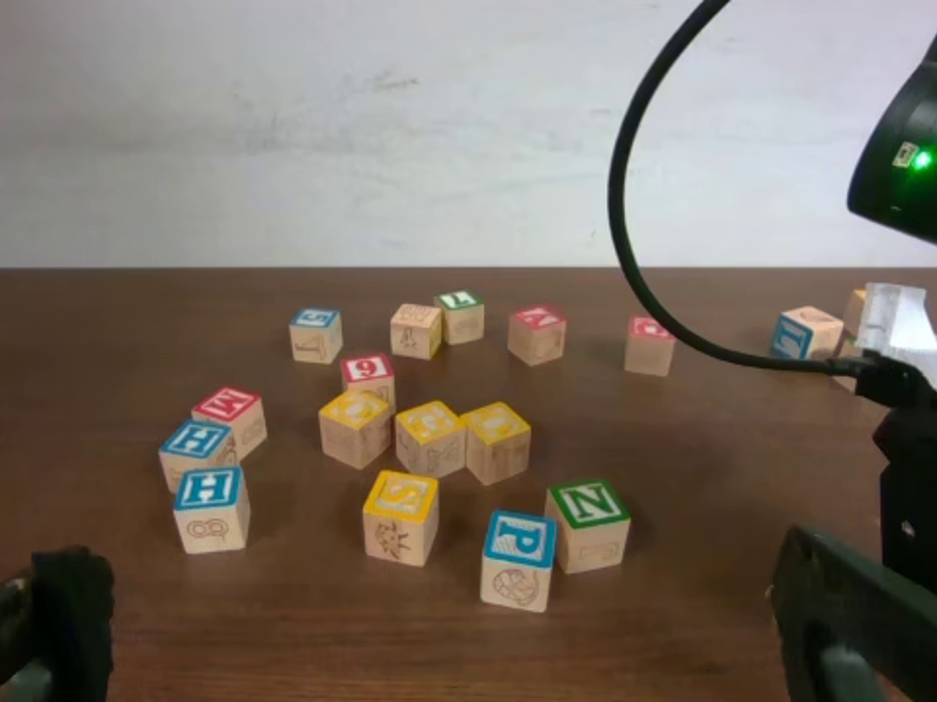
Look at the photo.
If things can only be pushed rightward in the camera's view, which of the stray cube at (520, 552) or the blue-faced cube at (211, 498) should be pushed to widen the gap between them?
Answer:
the stray cube
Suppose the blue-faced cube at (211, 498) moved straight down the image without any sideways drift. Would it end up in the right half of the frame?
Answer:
no
